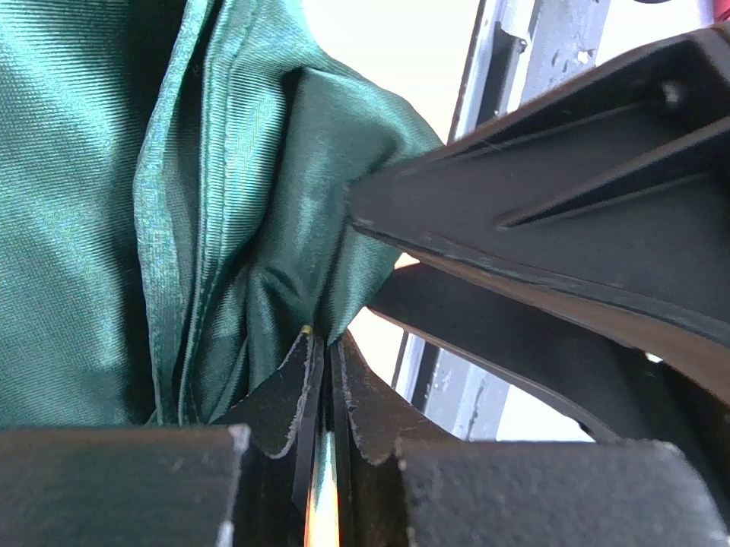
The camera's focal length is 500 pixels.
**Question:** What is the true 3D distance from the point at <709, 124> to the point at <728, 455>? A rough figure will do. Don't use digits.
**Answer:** nine centimetres

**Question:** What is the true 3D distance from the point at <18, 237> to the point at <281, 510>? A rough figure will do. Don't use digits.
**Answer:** nine centimetres

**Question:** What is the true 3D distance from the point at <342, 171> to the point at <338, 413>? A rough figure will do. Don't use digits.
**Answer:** seven centimetres

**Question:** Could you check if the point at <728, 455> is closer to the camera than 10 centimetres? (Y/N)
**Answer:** N

